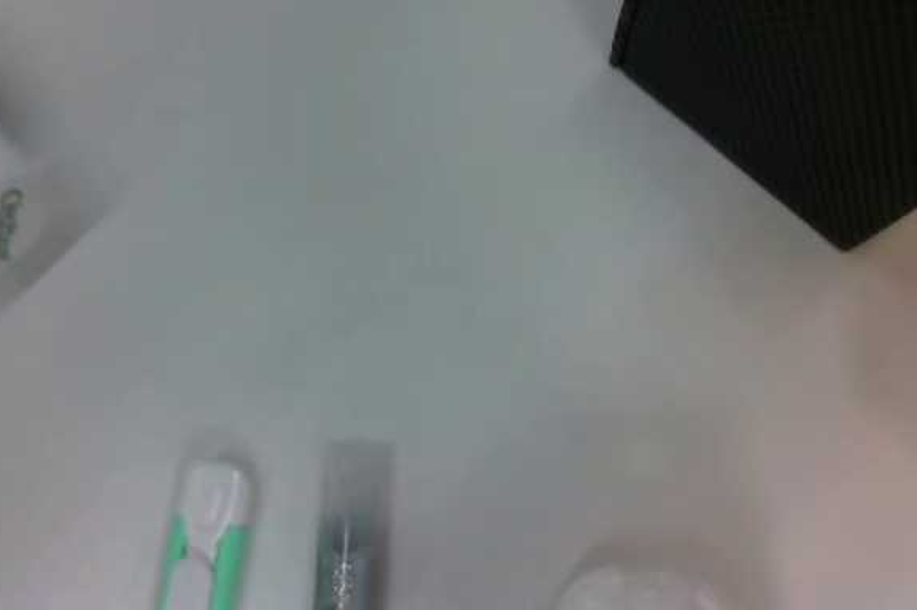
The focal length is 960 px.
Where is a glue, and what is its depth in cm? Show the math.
Position in the image: (352, 534)
Endpoints: (319, 523), (390, 527)
Apparent size = sqrt((390 - 319)^2 + (527 - 523)^2) = 71 px
Real size ≈ 1.6 cm
Depth = focal length * real size / apparent size = 960 * 1.6 / 71 = 21.6 cm
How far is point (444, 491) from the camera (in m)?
0.213
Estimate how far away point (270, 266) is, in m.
0.230
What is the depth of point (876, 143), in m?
0.177
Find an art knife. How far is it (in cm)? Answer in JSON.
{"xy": [204, 534], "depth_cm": 21.3}
